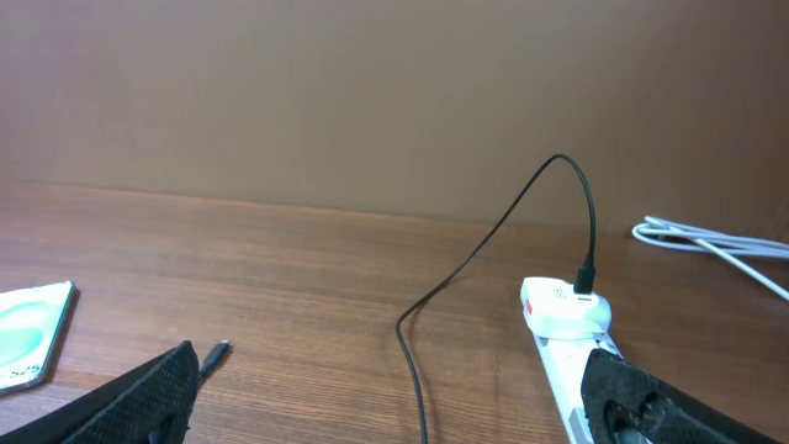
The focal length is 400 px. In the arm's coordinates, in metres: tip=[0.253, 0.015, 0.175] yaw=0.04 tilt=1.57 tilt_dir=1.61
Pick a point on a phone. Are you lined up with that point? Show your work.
Phone: at (33, 307)
Where the gripper would land if lowered vertically: below the image
Offset right in the image ≈ -0.334 m
Offset up in the image ≈ 0.237 m
Image right, in the arm's axes = (cos(yaw), sin(yaw)) = (cos(0.04), sin(0.04)) = (0.999, 0.040)
Image up, in the arm's axes = (-sin(yaw), cos(yaw)) = (-0.040, 0.999)
Move = offset right × image right + offset up × image up = -0.334 × (0.999, 0.040) + 0.237 × (-0.040, 0.999) = (-0.343, 0.223) m
Goal = tip + move = (0.253, 0.015) + (-0.343, 0.223) = (-0.090, 0.238) m
Distance to move = √((-0.343)² + 0.223²) = 0.409 m
Lined up (within 0.02 m)? 0.409 ≥ 0.02, so no
